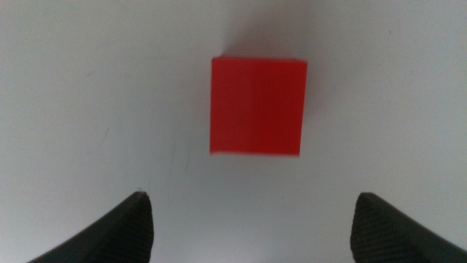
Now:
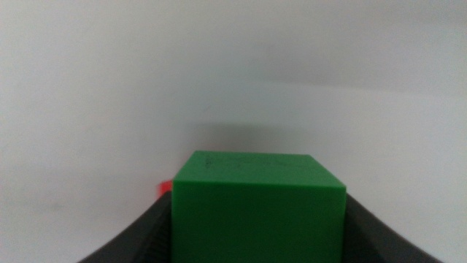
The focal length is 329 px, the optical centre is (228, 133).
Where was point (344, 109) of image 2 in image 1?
out of view
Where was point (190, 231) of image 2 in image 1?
moved
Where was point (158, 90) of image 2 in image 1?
out of view
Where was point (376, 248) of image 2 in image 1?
on the gripper
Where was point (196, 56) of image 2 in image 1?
out of view
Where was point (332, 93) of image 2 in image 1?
out of view
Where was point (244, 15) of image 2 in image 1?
out of view
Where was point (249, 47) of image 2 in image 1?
out of view
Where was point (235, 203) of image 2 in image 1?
moved
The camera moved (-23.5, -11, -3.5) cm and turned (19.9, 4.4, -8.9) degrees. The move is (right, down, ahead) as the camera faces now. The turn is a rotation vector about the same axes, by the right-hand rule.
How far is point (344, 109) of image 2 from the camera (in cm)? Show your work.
In image 1: out of view, so can't triangulate
Depth by eye ~ 26.1 cm
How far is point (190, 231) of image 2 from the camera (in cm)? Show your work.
In image 1: it moved, so can't triangulate
Depth by eye ~ 10.0 cm
